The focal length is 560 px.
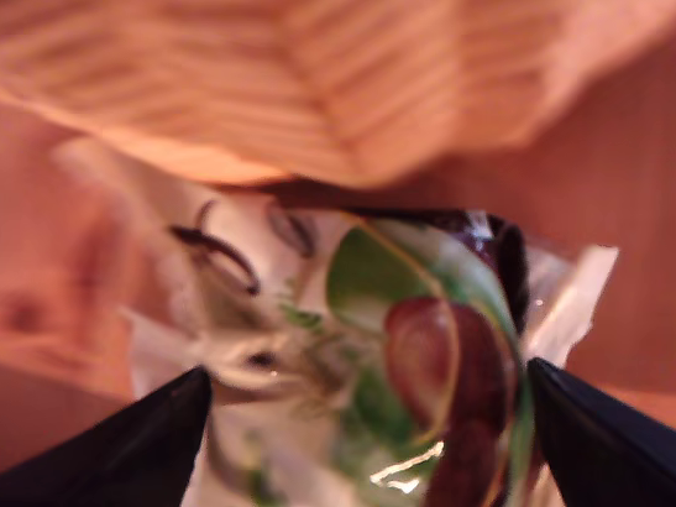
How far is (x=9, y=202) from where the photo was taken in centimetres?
16.3

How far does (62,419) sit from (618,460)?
14.1 cm

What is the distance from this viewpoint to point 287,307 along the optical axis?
0.120 m

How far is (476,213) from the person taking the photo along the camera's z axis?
0.121 meters

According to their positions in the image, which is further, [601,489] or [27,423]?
[27,423]

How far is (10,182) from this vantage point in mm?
163

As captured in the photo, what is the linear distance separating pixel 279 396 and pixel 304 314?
18 mm

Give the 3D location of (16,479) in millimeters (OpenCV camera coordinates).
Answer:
(-48, 34, 84)

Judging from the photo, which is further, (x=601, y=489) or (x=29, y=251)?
(x=29, y=251)

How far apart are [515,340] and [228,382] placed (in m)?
0.062

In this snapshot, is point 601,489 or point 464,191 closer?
point 601,489

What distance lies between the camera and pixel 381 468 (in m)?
0.103

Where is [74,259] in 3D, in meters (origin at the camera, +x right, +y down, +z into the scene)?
(-0.074, 0.002, 0.159)

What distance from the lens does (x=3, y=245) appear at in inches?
6.39

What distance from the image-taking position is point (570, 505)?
4.40 inches

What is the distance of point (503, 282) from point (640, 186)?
46 millimetres

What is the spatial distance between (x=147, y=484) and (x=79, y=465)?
0.060 ft

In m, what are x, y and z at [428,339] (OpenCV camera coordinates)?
(0.017, 0.016, 0.106)

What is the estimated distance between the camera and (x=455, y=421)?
10.4cm

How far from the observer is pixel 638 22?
13.6 cm
